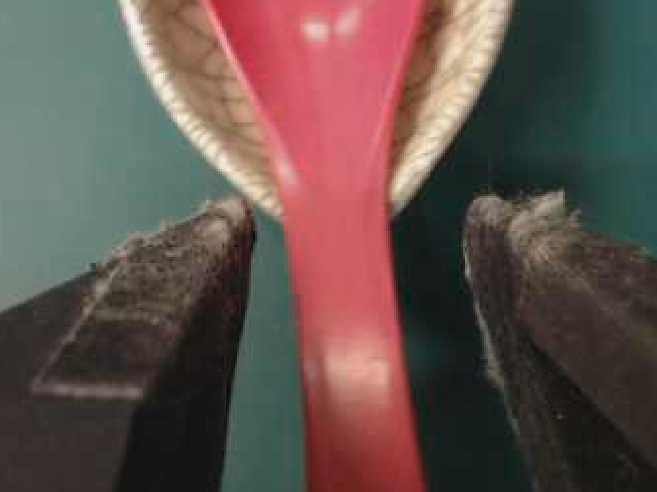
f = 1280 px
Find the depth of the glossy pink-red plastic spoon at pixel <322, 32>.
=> ~19.2 centimetres
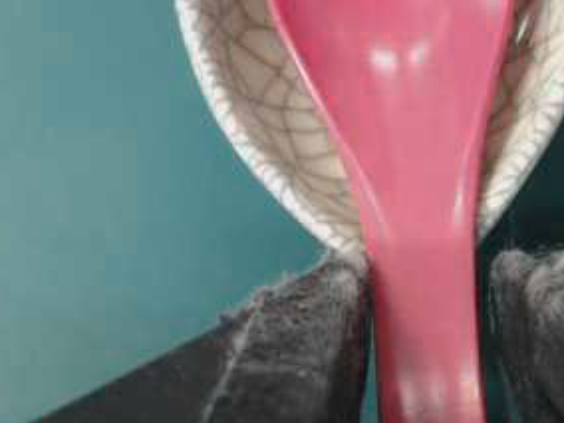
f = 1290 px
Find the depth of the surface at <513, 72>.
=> ~18.9 centimetres
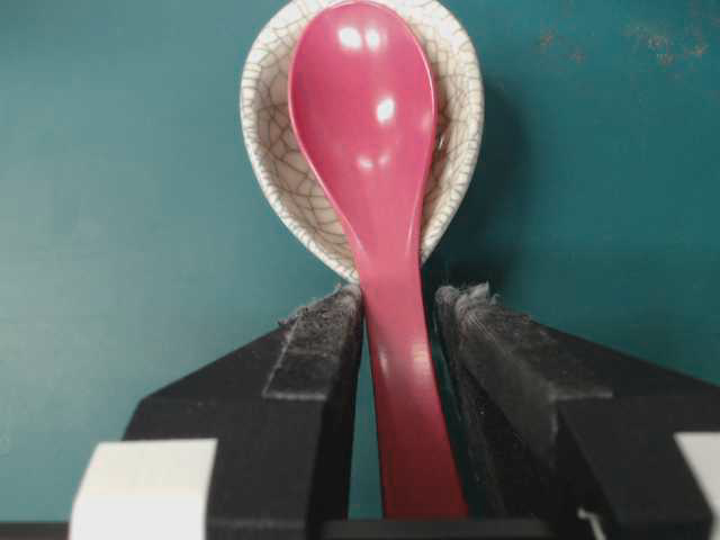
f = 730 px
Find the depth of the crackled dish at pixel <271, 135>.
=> ~19.0 centimetres
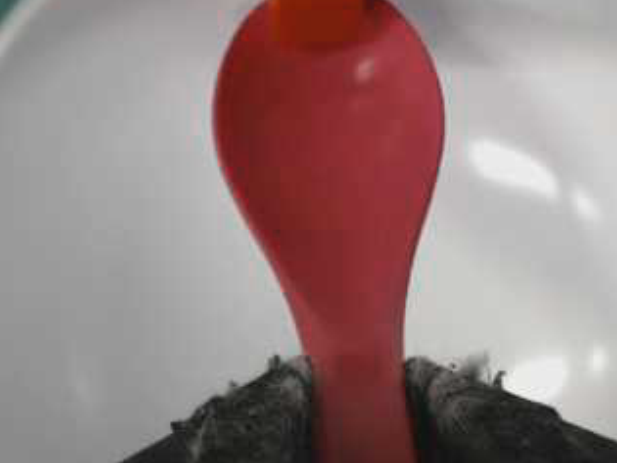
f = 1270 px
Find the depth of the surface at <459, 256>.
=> ~25.6 centimetres
